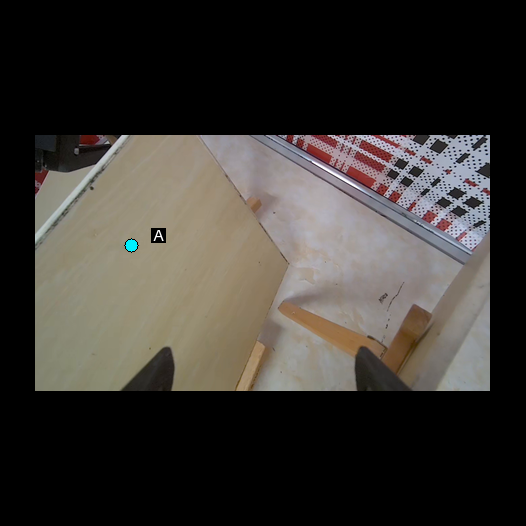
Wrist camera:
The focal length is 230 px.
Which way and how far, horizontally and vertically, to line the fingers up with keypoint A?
left by 10.2 cm, up by 0.2 cm
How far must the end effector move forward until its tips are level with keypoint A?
9.0 cm
